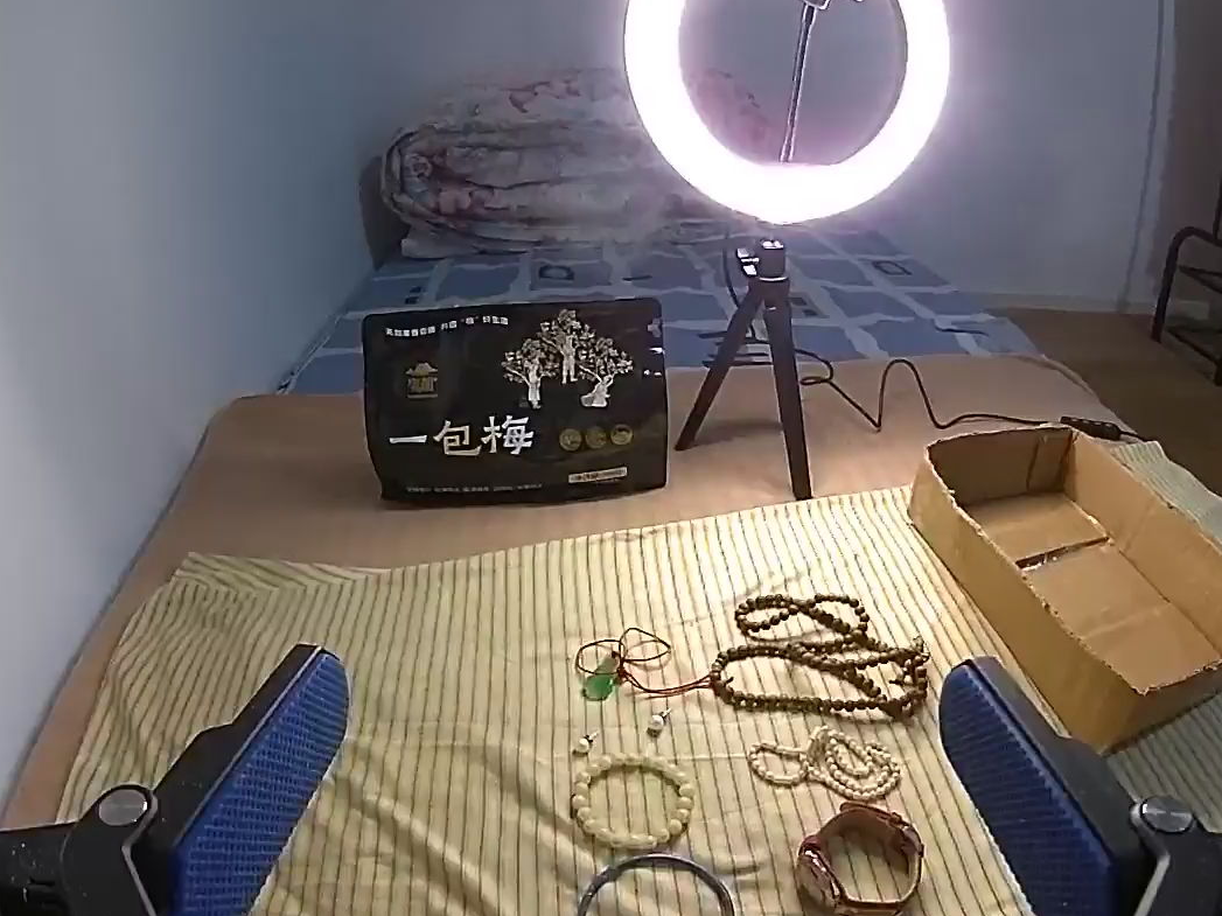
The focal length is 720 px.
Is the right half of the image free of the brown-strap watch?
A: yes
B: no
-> B: no
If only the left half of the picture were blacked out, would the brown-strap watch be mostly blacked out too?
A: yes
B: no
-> B: no
